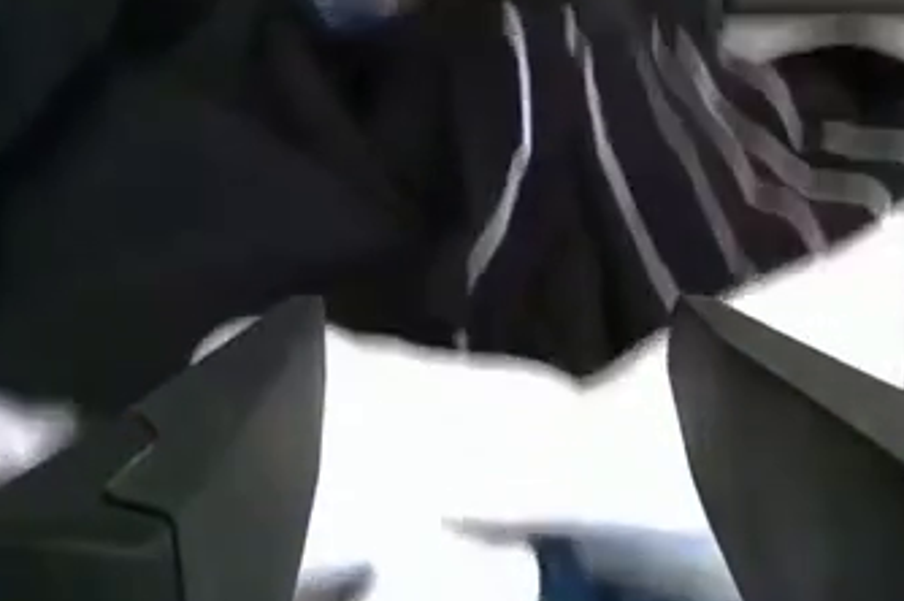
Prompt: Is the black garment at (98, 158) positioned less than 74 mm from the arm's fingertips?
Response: Nope

